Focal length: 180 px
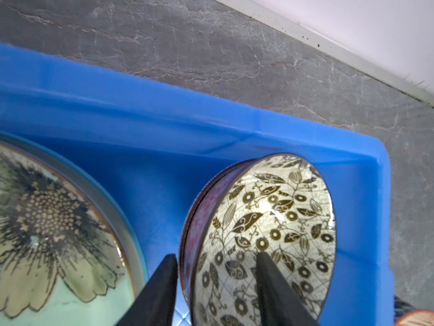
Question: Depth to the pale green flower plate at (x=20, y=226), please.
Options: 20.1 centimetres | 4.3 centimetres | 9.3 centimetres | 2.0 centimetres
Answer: 9.3 centimetres

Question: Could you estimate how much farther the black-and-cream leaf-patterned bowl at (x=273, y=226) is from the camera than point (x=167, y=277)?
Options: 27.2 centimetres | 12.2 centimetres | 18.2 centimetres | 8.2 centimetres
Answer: 8.2 centimetres

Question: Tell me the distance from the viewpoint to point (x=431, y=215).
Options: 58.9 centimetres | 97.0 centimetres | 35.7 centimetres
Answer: 35.7 centimetres

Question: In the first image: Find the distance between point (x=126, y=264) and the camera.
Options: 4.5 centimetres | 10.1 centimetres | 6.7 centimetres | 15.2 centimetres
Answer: 10.1 centimetres

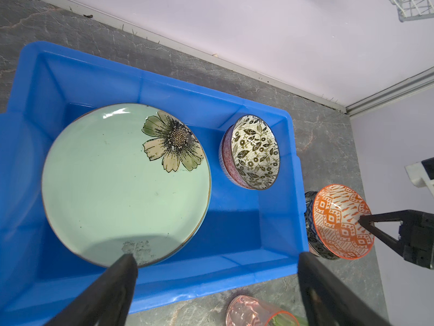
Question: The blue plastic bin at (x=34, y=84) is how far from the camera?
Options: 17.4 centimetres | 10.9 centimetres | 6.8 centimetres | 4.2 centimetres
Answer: 17.4 centimetres

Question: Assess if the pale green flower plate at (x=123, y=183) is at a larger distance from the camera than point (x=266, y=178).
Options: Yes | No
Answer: No

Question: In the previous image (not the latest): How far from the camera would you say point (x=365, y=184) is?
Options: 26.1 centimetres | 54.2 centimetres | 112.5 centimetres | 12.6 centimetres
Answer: 12.6 centimetres

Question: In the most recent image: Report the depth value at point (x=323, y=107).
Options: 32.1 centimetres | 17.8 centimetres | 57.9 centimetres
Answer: 57.9 centimetres

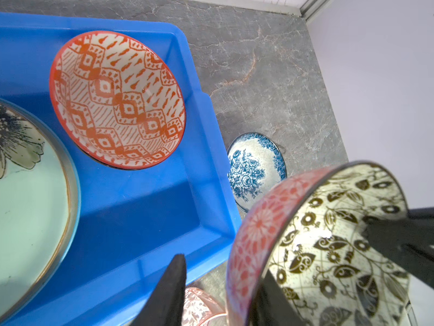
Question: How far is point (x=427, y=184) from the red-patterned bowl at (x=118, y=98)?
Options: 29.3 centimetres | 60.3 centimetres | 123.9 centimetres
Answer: 60.3 centimetres

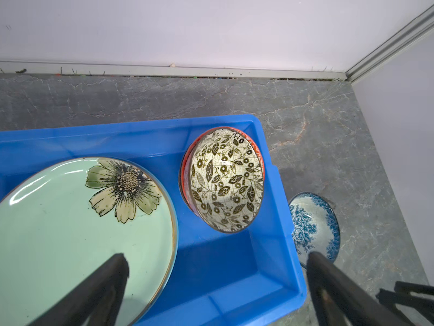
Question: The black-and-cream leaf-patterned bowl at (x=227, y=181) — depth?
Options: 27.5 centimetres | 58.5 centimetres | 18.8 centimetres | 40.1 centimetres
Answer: 27.5 centimetres

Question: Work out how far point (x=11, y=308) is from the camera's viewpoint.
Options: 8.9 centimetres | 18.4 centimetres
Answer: 18.4 centimetres

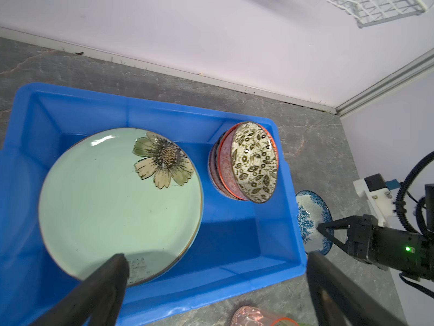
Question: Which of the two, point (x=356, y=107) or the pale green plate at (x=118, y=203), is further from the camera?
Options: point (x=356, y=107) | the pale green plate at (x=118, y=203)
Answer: point (x=356, y=107)

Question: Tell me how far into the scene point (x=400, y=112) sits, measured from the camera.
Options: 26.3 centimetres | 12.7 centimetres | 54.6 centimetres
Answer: 54.6 centimetres

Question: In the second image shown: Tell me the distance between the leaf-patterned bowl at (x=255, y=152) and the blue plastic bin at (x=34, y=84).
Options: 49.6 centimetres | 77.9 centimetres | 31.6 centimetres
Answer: 31.6 centimetres

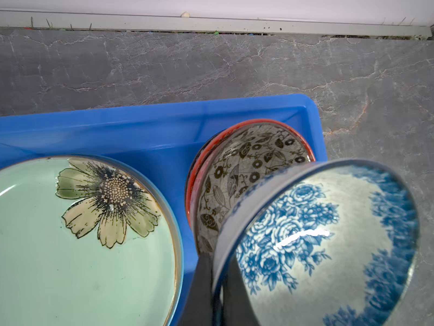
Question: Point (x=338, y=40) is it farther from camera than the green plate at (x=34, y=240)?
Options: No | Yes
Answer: Yes

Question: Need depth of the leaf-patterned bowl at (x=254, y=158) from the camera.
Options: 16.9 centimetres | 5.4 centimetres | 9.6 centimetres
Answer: 16.9 centimetres

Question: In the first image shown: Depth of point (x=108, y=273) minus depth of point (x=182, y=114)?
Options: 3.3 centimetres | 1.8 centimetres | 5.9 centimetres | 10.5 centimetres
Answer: 3.3 centimetres

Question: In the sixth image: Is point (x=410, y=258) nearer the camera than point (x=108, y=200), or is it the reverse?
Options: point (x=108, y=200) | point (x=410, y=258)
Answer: point (x=410, y=258)

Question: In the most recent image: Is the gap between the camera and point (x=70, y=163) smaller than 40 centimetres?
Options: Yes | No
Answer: Yes

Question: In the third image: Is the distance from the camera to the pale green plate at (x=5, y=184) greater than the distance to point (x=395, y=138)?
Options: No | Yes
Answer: No

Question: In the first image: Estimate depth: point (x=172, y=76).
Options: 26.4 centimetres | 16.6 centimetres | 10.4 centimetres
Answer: 16.6 centimetres

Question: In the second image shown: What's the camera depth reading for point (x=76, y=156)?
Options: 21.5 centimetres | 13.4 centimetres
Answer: 21.5 centimetres

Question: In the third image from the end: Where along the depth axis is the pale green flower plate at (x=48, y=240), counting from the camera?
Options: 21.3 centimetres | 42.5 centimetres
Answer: 21.3 centimetres

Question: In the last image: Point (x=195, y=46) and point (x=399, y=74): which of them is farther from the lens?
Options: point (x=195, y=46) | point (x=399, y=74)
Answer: point (x=399, y=74)

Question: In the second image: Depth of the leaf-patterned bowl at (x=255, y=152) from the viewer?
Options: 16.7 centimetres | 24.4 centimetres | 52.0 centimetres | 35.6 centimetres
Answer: 35.6 centimetres

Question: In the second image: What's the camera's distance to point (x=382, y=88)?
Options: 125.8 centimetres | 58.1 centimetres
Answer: 58.1 centimetres

